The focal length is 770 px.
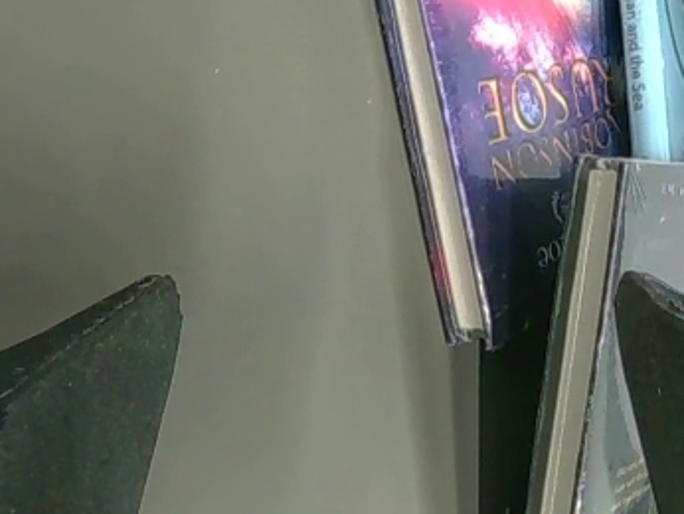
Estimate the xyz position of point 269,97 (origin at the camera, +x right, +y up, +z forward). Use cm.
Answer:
(-1.9, 4.2, 20.0)

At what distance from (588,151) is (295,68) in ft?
0.417

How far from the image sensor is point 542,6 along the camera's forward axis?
25.9 cm

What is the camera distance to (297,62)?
0.207 metres

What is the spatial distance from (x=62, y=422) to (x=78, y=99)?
85mm

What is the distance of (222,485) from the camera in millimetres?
188

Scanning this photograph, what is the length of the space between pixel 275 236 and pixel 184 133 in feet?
0.117

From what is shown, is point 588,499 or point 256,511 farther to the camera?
point 588,499

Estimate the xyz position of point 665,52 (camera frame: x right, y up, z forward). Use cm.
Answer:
(12.8, 8.1, 29.3)

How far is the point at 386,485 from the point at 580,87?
156 mm

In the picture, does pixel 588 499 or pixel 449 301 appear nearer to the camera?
pixel 588 499

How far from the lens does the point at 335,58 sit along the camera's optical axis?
0.217 meters

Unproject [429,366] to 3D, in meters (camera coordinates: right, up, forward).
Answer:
(0.027, -0.034, 0.241)

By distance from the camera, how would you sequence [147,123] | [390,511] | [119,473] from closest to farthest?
1. [119,473]
2. [147,123]
3. [390,511]

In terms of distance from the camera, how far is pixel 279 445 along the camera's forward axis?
0.655ft

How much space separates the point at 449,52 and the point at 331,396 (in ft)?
0.345

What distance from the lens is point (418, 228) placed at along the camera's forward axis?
23.9 centimetres

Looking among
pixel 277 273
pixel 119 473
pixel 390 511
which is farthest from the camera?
pixel 390 511

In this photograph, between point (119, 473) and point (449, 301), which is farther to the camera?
point (449, 301)

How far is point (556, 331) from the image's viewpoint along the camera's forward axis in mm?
217

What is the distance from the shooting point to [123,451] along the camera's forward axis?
12.5 centimetres

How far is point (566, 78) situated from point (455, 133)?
0.069 meters

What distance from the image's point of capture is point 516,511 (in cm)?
27.0
